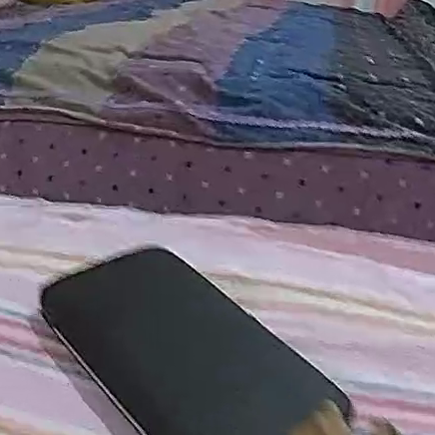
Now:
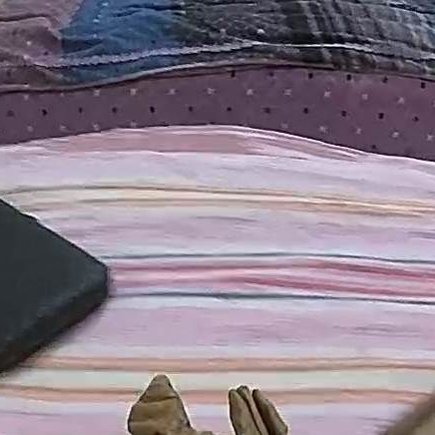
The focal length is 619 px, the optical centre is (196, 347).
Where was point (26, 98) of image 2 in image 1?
[172, 145]
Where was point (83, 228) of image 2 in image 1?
[305, 340]
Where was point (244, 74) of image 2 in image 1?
[400, 164]
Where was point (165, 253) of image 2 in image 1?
[395, 386]
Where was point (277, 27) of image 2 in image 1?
out of view
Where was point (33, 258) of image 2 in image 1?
[264, 372]
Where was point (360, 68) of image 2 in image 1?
out of view
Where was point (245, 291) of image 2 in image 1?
out of view
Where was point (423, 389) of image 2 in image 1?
out of view
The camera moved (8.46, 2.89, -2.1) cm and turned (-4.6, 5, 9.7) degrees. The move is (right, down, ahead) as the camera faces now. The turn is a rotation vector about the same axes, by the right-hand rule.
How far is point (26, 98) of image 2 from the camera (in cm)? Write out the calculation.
In image 1: (172, 145)
Lens distortion: too large to triangulate
Estimated depth ≈ 77.2 cm
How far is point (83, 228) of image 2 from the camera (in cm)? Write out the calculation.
In image 1: (305, 340)
Lens distortion: small
Corrected for the turn = (305, 340) rotated by (4.6, -5, -9.7) degrees = (244, 277)
Parallax in x = 244 − 83 = 161 px
Pixels from centre = 244 − 196 = 48 px
Depth = (focal length × move right − pixels from centre × move ahead) ÷ parallax = (619 × 8.46 − 48 × (-2.1)) ÷ 161 = (5236.74 − (-100.8)) ÷ 161 = 5337.54 ÷ 161 = 33.2 cm
